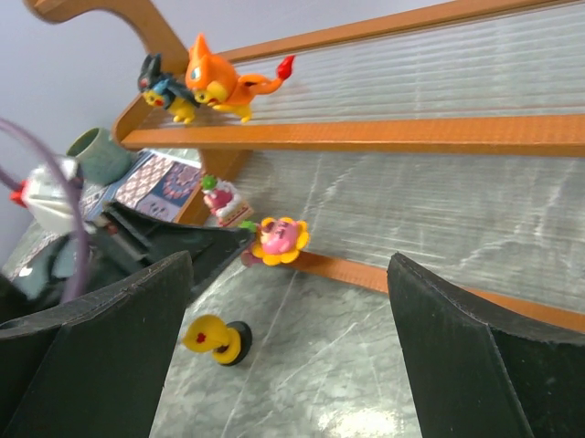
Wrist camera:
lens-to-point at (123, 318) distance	9 cm
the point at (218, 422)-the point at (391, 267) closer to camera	the point at (391, 267)
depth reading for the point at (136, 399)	10 cm
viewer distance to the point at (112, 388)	9 cm
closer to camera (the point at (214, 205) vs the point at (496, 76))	the point at (496, 76)
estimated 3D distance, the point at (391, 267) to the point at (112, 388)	10 cm
